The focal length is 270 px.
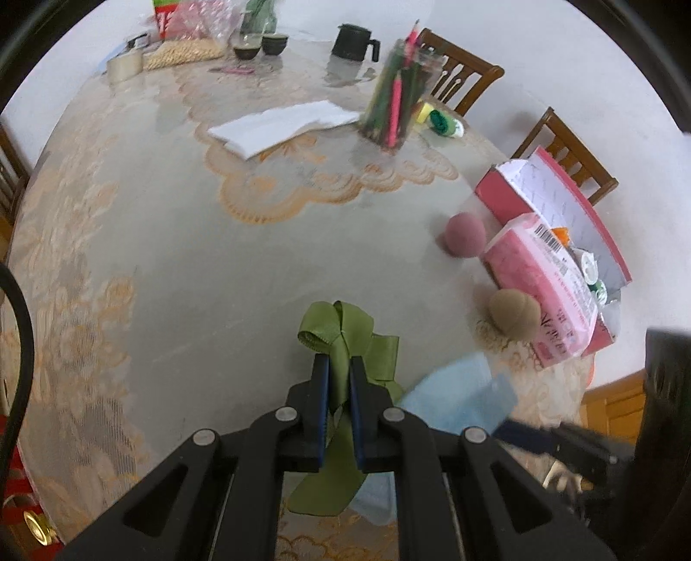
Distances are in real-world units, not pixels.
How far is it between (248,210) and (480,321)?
0.21 m

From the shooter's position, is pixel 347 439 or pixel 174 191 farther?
pixel 174 191

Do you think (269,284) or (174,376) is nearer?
(174,376)

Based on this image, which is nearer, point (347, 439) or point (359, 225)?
point (347, 439)

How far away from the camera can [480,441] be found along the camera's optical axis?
6.0 centimetres

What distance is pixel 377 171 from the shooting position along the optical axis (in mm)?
253

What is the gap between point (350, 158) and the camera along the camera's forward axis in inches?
9.93

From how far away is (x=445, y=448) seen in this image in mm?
65

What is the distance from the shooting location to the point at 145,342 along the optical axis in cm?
13.0

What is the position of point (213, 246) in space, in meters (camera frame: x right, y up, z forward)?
(-0.085, 0.034, 0.170)

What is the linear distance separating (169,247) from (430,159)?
319 millimetres

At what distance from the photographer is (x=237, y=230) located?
0.591 ft

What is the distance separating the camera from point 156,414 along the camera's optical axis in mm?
115

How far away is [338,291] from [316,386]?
0.303 ft

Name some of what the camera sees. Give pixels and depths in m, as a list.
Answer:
- green satin ribbon bow (346, 332): 0.125 m
- table (182, 241): 0.165 m

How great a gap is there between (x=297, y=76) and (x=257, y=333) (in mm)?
462

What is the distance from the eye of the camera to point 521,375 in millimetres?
188

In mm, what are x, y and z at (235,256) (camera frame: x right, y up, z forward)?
(-67, 26, 171)
